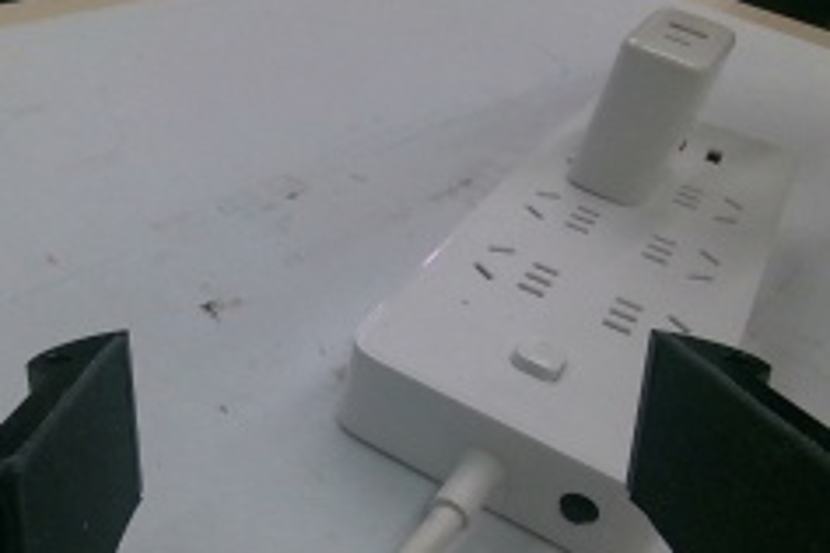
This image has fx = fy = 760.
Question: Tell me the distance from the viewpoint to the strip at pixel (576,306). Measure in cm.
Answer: That's 21.1 centimeters.

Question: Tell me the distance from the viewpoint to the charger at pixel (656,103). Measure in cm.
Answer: That's 23.3 centimeters.

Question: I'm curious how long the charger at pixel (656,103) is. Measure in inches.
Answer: That's around 2.5 inches.

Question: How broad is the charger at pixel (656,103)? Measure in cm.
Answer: 2.8 centimeters wide.

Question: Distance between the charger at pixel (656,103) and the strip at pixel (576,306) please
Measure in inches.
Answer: They're about 3.0 inches apart.

